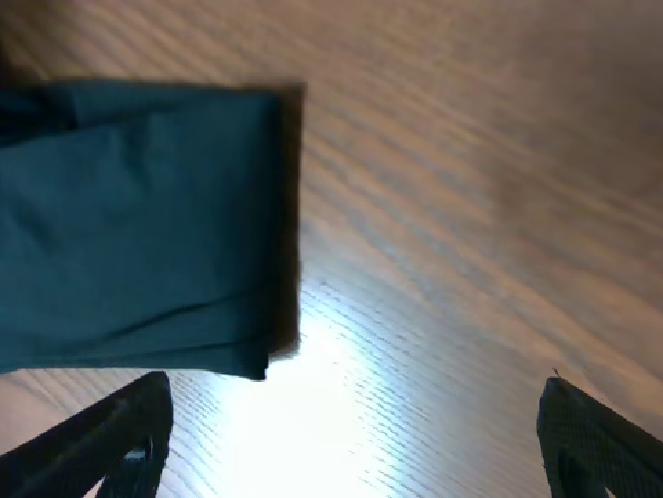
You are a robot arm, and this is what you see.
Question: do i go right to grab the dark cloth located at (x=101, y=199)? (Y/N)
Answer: N

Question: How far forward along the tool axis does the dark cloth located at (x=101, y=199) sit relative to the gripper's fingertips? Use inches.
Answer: Around 5.6 inches

